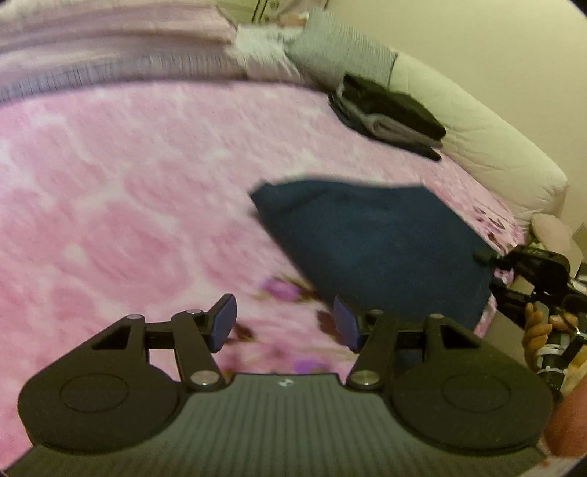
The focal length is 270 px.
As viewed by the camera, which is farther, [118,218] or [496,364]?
[118,218]

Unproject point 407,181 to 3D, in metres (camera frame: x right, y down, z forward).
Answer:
(0.256, -0.115, 0.541)

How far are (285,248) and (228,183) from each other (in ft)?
0.410

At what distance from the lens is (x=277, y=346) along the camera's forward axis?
20.2 cm

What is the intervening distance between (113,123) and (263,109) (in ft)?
1.107

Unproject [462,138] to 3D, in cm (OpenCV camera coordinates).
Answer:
(62.2, -34.3, 79.2)

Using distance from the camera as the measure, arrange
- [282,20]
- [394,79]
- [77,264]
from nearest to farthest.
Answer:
[77,264] → [394,79] → [282,20]

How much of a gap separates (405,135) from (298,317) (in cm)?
66.5

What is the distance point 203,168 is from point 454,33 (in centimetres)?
128.4

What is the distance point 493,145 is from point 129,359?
105.7 cm

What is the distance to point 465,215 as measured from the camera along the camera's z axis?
521 millimetres

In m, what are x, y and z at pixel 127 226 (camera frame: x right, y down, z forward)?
(-0.156, -0.008, 0.241)

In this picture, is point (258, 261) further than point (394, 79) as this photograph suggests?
No

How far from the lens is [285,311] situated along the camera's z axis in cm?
22.8

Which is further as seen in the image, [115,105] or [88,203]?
[115,105]

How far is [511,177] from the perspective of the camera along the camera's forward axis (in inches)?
26.79

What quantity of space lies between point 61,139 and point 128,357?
43.2cm

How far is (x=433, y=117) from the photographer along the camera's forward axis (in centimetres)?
71.6

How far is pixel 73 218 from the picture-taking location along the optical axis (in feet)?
0.729

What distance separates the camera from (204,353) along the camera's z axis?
72mm

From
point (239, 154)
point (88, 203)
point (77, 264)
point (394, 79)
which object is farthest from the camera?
point (394, 79)

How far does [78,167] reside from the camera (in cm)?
27.7

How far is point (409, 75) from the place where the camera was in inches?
35.96
